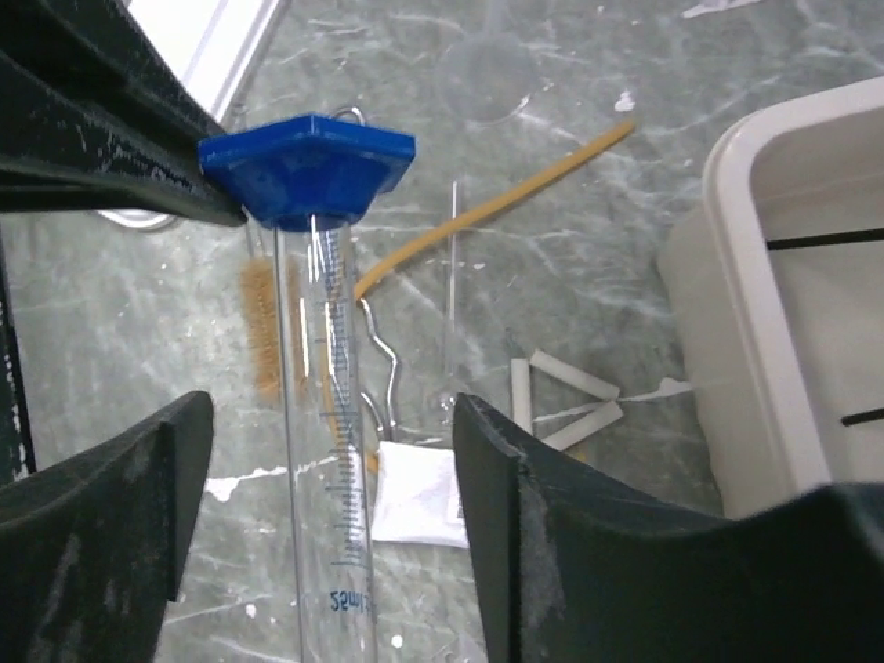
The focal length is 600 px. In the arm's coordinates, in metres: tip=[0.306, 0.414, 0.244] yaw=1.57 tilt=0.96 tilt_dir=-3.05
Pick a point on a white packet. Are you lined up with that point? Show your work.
White packet: at (416, 504)
Going straight down, the gripper lands at: (398, 390)
Error right in the picture ≈ 0.011 m
Error up in the picture ≈ -0.067 m
Picture right, in the arm's axes = (cos(yaw), sin(yaw)) = (cos(1.57), sin(1.57)) = (0.001, 1.000)
Picture up, in the arm's axes = (-sin(yaw), cos(yaw)) = (-1.000, 0.001)
Move = error right × picture right + error up × picture up = 0.011 × (0.001, 1.000) + (-0.067) × (-1.000, 0.001) = (0.067, 0.011) m
New position = tip + move = (0.306, 0.414) + (0.067, 0.011) = (0.373, 0.425) m
Distance to move = √(0.067² + 0.011²) = 0.068 m
Lined up (within 0.02 m)? 0.068 ≥ 0.02, so no
